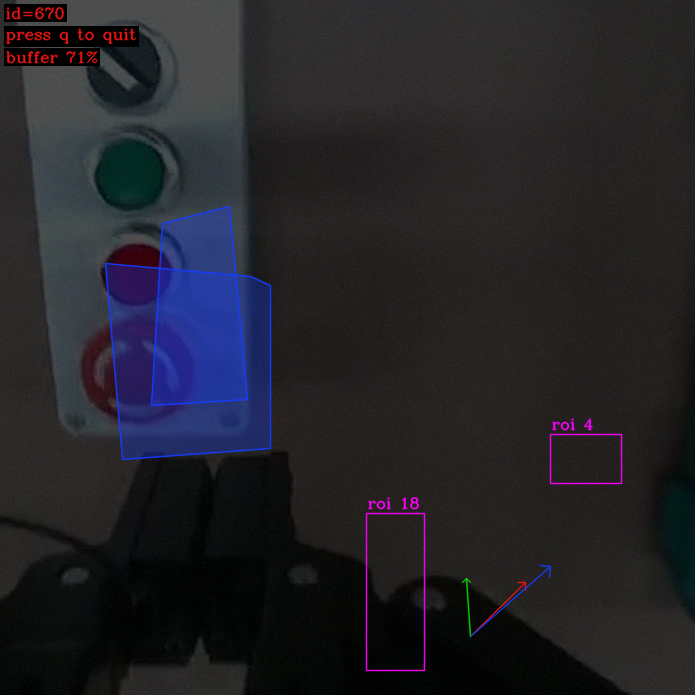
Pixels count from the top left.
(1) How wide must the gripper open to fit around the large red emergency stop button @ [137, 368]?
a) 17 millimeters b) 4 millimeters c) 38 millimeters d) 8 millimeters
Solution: c)
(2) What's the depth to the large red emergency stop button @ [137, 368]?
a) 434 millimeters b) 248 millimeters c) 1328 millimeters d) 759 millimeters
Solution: b)
